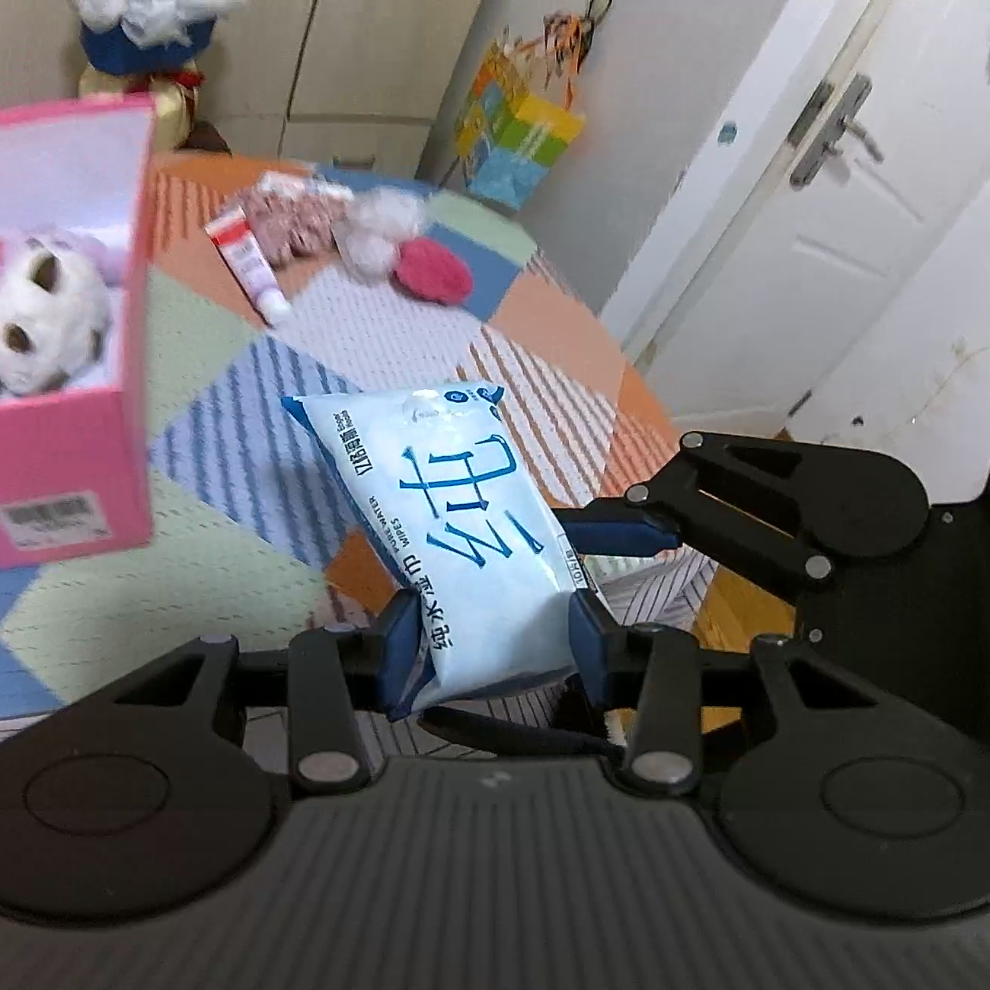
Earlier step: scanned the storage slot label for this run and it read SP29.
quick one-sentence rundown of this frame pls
Black gripper jaws hold a light blue packet over a colourful patchwork-patterned surface, with a pink box holding a plush toy on the left, a tube and some fluffy items further back, and a white door on the right.
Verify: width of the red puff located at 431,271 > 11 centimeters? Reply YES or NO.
NO
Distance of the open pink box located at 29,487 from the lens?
About 16.1 centimeters
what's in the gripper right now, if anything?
a pack of wet wipes
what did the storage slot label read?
The storage slot label read SP29.
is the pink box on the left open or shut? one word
Open
